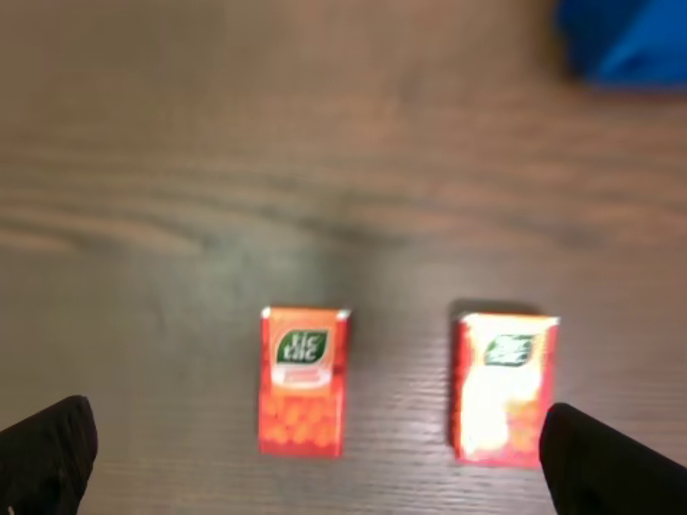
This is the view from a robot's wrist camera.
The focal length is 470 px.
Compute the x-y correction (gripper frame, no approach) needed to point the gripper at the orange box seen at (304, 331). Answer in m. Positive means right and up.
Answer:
(-0.008, -0.039)
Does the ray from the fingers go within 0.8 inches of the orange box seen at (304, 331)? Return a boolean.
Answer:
False
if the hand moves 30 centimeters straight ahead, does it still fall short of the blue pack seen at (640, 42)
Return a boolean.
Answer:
False
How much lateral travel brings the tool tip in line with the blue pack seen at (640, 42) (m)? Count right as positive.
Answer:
0.117
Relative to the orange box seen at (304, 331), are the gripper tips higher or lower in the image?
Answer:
Lower
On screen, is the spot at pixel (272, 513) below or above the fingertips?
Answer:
Below
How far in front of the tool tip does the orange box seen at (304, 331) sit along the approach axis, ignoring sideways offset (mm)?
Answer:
89
